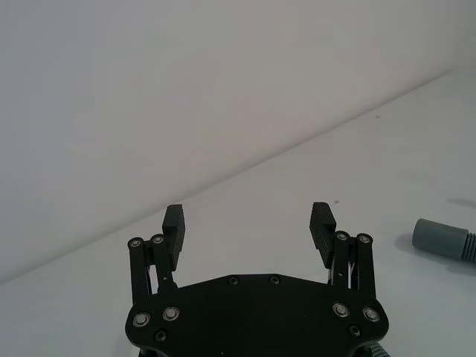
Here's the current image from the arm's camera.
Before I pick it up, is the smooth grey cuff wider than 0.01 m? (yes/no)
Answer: yes
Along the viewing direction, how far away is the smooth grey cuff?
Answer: 0.243 m
